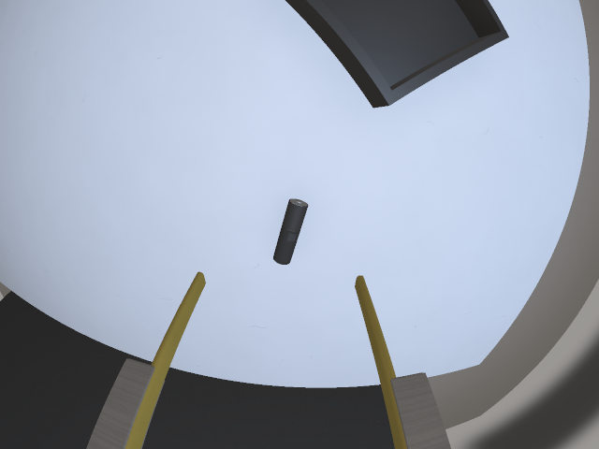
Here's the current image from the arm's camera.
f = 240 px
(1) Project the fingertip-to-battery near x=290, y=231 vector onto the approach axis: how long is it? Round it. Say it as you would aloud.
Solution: two inches
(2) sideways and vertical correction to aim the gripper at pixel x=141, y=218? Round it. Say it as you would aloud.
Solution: left by five inches / up by zero inches
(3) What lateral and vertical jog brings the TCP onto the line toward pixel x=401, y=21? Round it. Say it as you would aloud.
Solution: right by three inches / up by six inches
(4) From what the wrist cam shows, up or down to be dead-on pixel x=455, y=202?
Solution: up
